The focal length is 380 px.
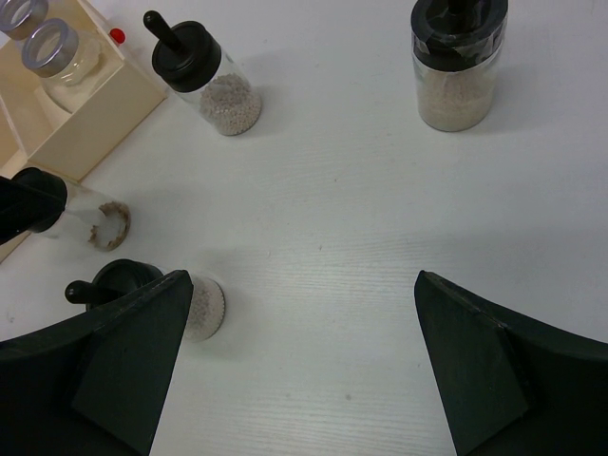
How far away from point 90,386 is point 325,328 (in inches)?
10.33

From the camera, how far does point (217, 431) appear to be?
337 mm

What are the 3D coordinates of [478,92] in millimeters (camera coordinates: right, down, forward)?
(139, -105, 291)

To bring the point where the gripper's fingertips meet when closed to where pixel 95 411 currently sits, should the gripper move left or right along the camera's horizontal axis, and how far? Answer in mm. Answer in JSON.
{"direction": "left", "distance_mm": 47}

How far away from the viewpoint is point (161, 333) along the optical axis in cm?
12.1

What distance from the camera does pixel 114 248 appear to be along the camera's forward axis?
439 mm

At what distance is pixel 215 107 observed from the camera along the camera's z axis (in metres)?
0.375

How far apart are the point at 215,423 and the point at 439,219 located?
0.892ft

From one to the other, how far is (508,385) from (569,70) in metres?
0.346

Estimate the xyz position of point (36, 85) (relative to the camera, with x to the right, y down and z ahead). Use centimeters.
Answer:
(-40.9, -21.7, 57.2)

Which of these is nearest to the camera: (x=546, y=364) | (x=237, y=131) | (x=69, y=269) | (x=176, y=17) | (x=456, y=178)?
(x=546, y=364)

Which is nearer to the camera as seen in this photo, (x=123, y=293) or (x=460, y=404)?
(x=460, y=404)

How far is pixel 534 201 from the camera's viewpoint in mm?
299

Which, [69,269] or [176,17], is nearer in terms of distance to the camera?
[69,269]

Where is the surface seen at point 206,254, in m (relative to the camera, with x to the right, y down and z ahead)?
(-0.099, 0.029, 0.394)

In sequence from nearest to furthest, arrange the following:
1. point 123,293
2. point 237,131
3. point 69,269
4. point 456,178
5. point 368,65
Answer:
point 123,293 → point 456,178 → point 368,65 → point 237,131 → point 69,269

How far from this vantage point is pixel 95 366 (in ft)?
0.276

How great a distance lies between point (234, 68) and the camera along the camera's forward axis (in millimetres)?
369

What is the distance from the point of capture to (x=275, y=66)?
1.416 ft

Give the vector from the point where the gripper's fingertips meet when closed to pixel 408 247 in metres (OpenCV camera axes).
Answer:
(0.094, -0.003, 0.175)

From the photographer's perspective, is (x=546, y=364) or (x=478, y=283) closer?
(x=546, y=364)

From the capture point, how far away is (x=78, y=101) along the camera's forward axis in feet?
1.475

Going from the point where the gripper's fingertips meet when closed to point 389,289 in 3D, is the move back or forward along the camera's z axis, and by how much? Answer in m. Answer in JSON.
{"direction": "forward", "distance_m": 0.171}

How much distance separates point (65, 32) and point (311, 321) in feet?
1.355

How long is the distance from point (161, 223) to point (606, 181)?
42.0cm

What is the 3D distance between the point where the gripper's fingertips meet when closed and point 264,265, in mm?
221

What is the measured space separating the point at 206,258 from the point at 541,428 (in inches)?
13.90
